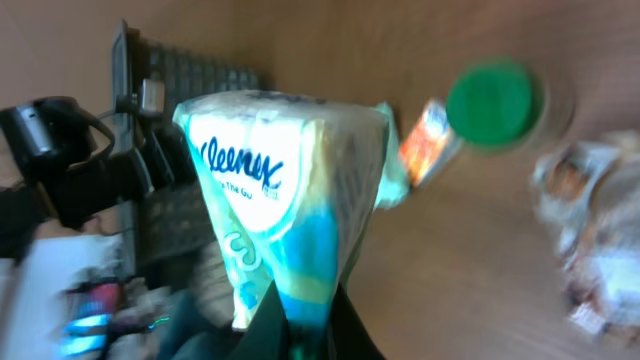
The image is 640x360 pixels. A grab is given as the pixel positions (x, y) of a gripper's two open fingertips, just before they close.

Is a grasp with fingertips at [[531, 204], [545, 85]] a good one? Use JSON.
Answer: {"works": false, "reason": "finger_hits_object"}

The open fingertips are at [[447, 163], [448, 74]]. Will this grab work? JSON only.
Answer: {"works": false, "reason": "slips"}

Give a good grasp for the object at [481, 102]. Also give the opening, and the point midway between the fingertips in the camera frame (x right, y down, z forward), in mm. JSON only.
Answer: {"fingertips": [[487, 161], [519, 56]], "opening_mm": 83, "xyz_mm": [149, -54, 258]}

